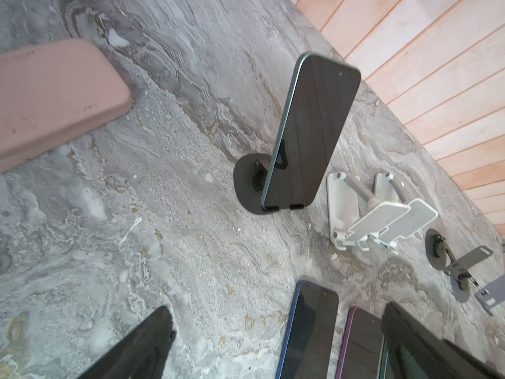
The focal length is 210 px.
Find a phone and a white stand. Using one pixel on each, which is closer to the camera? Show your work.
Phone: at (326, 80), depth ≈ 18.4 cm
White stand: at (351, 228), depth ≈ 30.4 cm
Comparison: 18.4 < 30.4
Closer to the camera: phone
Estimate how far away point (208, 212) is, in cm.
25.7
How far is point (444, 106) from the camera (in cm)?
46.2
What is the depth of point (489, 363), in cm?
49.1
